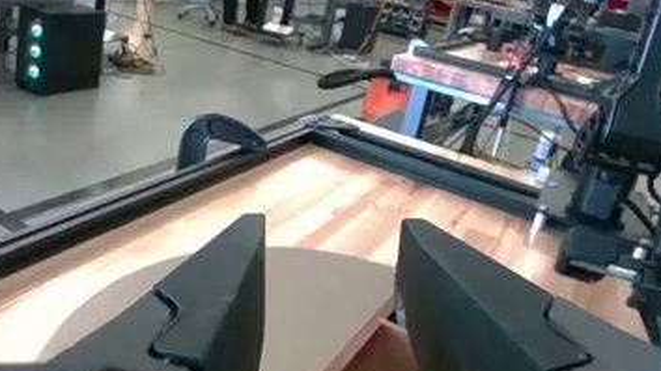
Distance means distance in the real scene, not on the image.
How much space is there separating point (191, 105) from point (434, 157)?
3175 millimetres

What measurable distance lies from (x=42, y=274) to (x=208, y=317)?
1.365 ft

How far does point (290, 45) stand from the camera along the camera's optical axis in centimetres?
542.3

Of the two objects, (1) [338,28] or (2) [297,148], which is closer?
(2) [297,148]

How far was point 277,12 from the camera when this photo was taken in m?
5.367

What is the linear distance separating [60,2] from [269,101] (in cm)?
150.2

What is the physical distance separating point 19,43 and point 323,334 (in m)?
3.616

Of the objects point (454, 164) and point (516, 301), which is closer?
point (516, 301)

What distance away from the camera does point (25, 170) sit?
2562mm

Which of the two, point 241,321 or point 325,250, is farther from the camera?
point 325,250

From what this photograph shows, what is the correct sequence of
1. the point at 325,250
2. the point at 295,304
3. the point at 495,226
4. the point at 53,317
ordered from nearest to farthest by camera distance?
the point at 53,317 < the point at 295,304 < the point at 325,250 < the point at 495,226

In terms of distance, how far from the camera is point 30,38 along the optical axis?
11.036 feet

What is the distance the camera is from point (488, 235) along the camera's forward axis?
27.46 inches

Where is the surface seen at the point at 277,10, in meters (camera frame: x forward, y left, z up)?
(5.364, 0.484, 1.590)

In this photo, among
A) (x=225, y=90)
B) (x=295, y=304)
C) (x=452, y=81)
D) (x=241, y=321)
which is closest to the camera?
(x=241, y=321)

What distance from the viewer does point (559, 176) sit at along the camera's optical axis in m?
0.790

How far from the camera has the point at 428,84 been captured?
2.083m

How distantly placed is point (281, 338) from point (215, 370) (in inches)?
14.70

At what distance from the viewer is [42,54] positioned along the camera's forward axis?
3.374 meters

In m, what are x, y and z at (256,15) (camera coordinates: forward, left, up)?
(5.318, 0.665, 1.529)

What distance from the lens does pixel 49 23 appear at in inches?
131.09

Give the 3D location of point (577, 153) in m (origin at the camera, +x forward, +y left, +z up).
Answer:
(0.730, -0.290, 0.039)

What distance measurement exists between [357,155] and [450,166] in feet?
0.426
